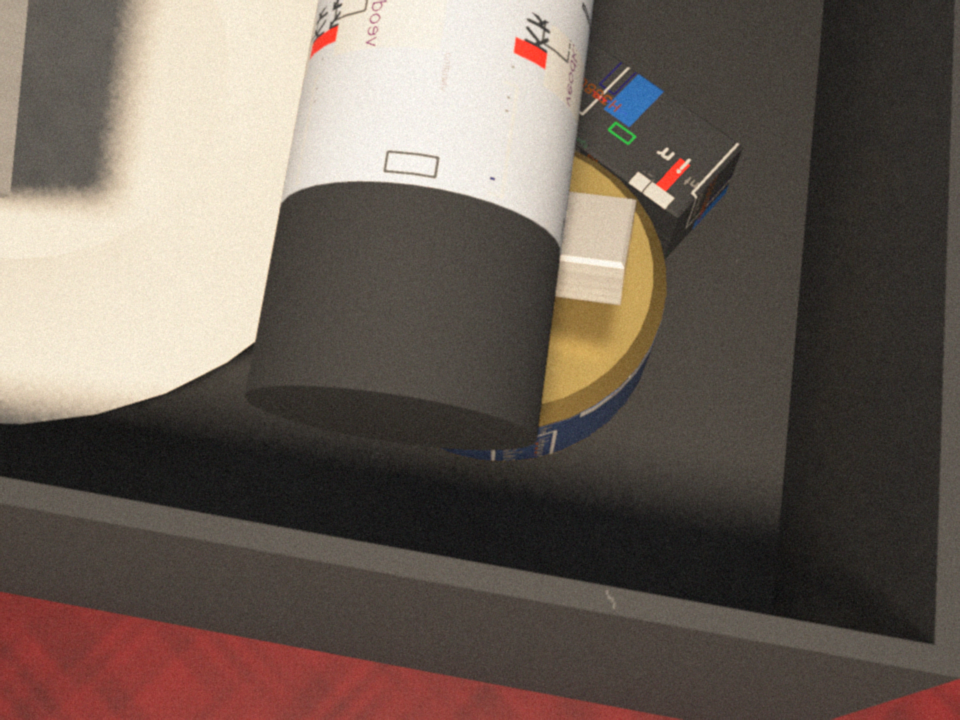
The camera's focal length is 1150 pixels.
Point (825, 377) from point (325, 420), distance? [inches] 4.8 inches
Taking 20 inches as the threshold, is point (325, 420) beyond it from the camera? no
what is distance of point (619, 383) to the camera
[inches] 11.3 inches
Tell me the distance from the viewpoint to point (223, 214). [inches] 12.0 inches
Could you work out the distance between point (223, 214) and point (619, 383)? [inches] 4.5 inches
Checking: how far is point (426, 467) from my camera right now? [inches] 12.3 inches
